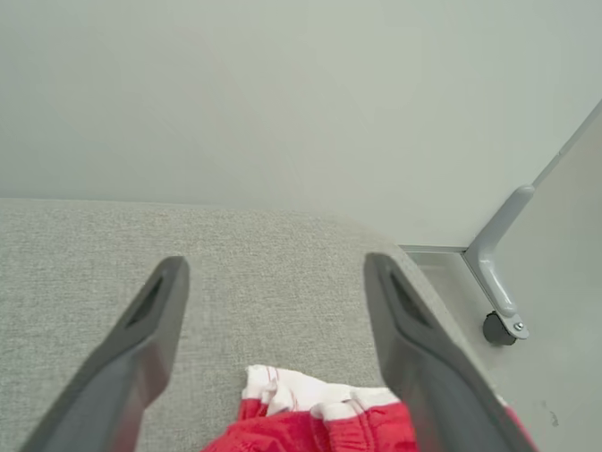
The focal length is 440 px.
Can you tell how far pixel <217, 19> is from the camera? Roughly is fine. ~48 centimeters
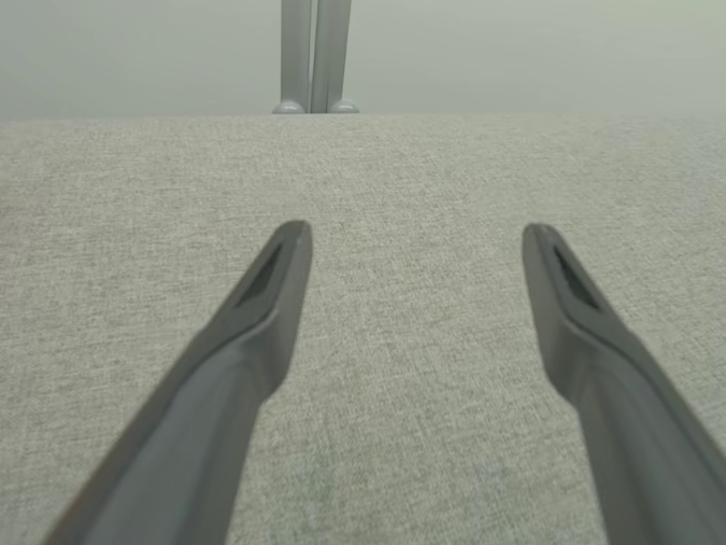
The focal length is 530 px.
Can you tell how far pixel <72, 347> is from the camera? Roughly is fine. ~17 centimeters
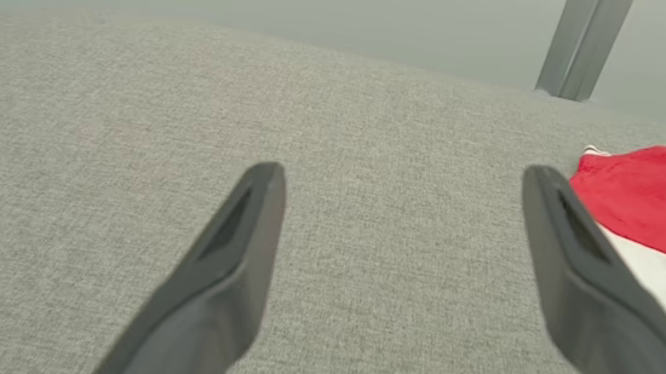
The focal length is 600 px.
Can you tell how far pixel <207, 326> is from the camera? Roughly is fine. ~8 centimeters
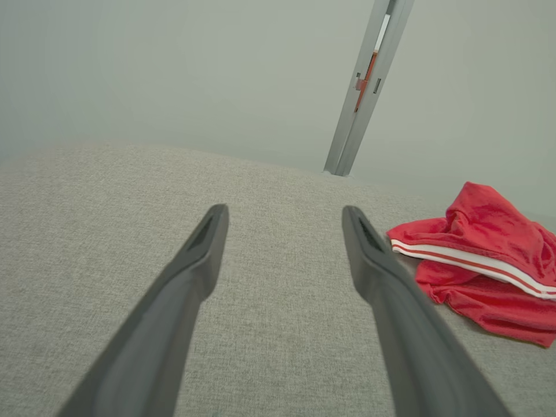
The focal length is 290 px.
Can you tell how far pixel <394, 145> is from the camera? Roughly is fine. ~75 centimeters
